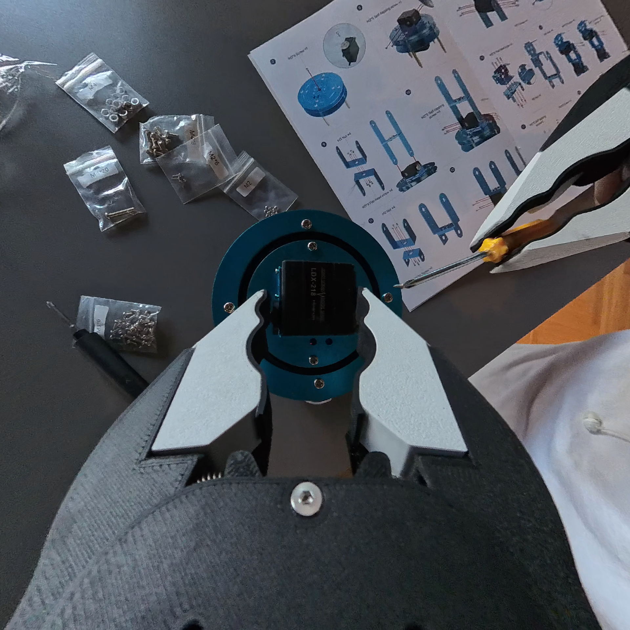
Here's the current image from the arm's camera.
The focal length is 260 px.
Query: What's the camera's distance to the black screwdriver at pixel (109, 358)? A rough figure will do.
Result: Around 20 centimetres.
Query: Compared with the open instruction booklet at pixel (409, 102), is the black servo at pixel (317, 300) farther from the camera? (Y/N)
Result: N.
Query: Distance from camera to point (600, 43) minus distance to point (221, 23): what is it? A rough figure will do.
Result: Around 7 centimetres.
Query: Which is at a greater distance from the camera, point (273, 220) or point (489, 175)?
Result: Point (489, 175).
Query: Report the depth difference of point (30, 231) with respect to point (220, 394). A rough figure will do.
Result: Around 13 centimetres.
